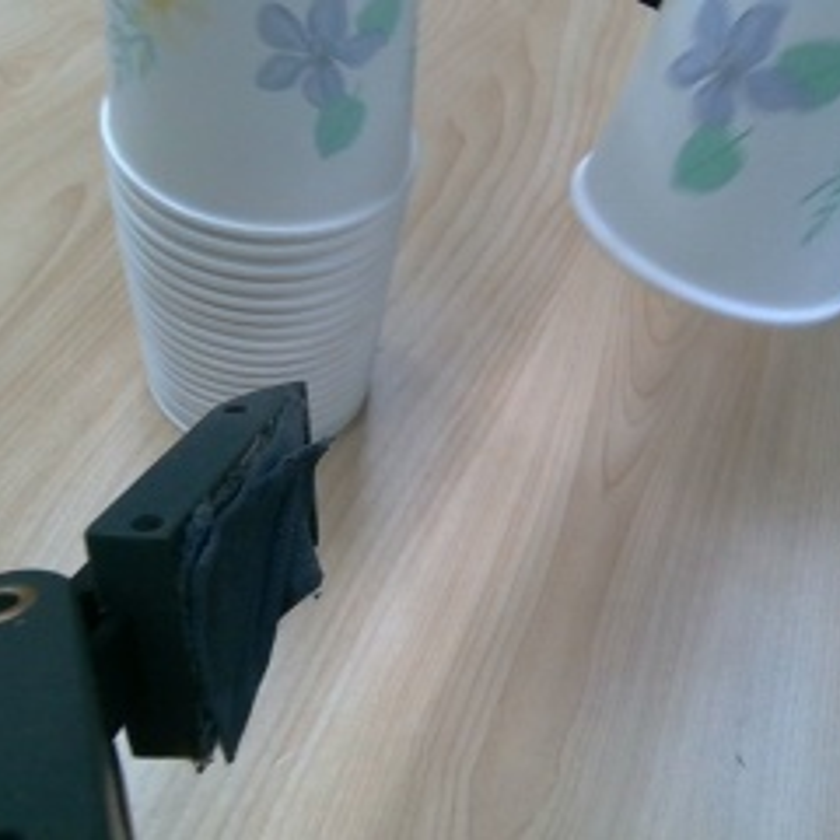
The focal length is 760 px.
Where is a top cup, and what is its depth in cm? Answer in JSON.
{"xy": [260, 85], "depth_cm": 14.2}
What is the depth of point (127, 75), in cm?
14.9
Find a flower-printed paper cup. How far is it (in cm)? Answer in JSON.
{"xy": [743, 173], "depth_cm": 14.1}
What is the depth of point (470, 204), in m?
0.331
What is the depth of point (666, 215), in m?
0.151
